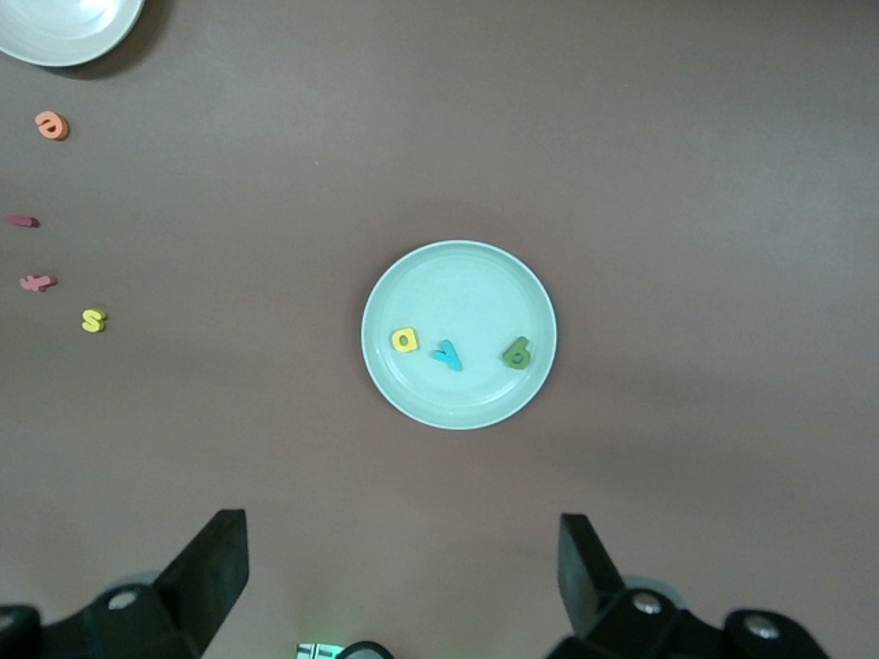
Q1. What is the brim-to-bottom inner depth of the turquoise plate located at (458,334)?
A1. Roughly 1.8 centimeters

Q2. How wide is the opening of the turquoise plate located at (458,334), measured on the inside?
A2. Roughly 18.7 centimeters

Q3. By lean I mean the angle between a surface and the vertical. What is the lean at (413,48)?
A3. Roughly 90°

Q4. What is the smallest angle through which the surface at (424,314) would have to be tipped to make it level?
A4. Roughly 2°

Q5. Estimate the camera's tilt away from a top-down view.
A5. Roughly 13°

